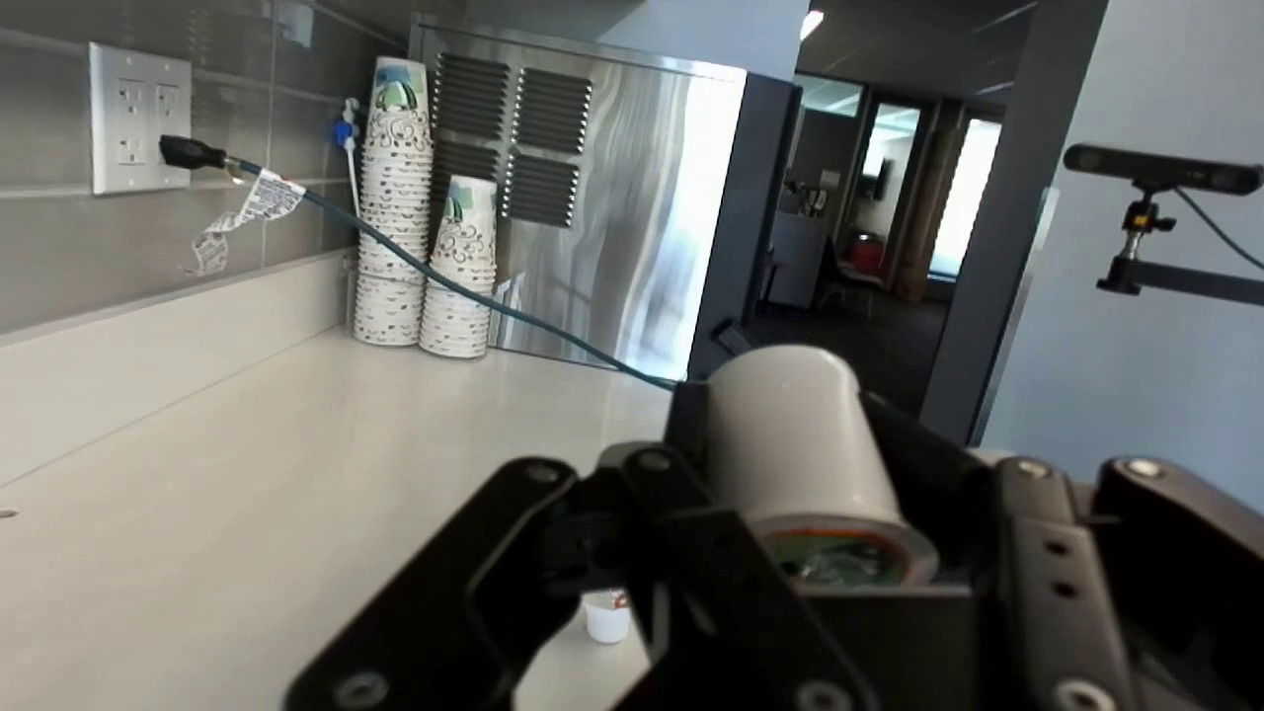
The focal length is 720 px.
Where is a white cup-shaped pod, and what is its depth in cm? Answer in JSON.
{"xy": [796, 465], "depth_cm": 13.8}
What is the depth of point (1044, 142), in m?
2.424
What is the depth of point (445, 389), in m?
0.887
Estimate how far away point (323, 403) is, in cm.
77.9
